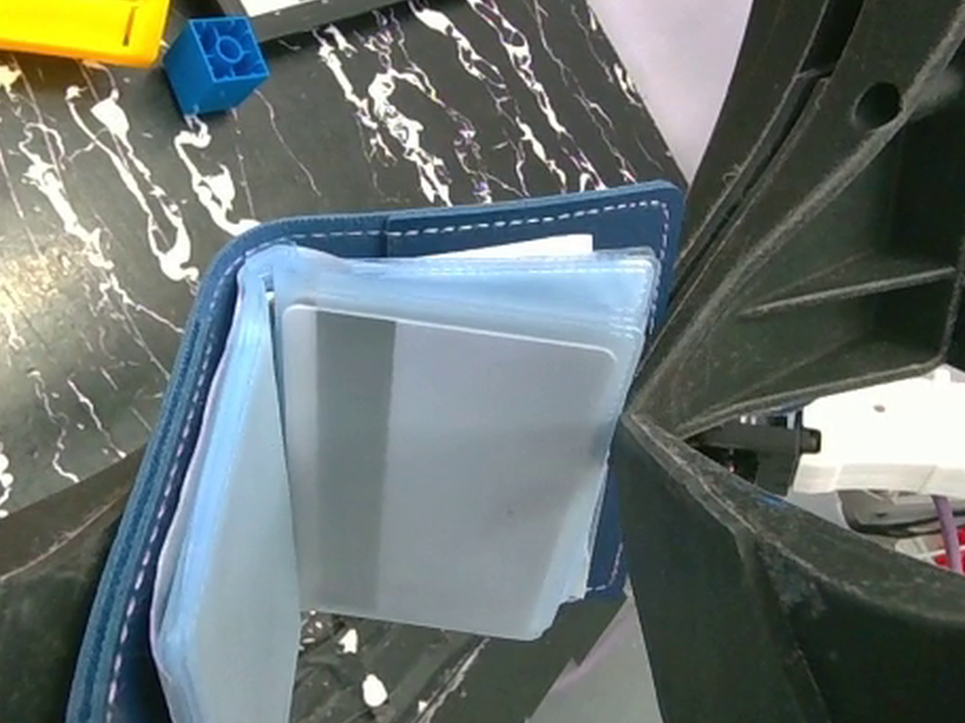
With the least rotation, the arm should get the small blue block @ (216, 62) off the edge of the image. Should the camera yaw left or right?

Right

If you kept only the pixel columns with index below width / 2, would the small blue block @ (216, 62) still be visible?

Yes

